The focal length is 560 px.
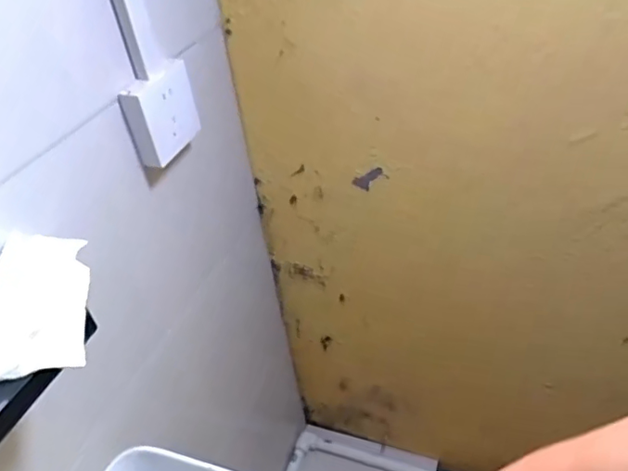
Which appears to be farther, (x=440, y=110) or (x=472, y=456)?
(x=472, y=456)

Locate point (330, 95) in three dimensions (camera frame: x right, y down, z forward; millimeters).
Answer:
(23, -189, 747)

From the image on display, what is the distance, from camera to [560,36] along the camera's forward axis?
580 millimetres

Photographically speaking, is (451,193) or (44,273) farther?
(451,193)

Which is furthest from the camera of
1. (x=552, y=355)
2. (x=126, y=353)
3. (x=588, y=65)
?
(x=126, y=353)

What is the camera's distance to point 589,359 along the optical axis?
0.83 m

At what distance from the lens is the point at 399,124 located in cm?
72.8

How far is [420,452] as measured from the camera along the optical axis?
1.21 meters

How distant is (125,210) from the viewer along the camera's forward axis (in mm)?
940

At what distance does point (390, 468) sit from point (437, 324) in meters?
0.44

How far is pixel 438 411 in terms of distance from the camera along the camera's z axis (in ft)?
3.60

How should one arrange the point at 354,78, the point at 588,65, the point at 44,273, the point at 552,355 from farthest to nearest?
the point at 552,355 → the point at 354,78 → the point at 588,65 → the point at 44,273

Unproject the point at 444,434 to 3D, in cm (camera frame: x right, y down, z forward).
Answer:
(26.9, 40.9, 112.6)

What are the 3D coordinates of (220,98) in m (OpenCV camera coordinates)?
(-0.134, -0.198, 0.814)

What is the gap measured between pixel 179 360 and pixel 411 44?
0.74 meters

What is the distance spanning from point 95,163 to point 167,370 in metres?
0.42

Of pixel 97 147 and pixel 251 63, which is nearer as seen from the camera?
pixel 251 63

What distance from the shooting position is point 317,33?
27.02 inches

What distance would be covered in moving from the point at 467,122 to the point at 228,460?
0.84 meters

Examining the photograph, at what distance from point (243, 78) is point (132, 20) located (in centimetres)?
23.7

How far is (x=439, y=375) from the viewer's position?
1.05m

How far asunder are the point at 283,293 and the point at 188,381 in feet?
0.88

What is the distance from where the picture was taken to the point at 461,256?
0.81 metres
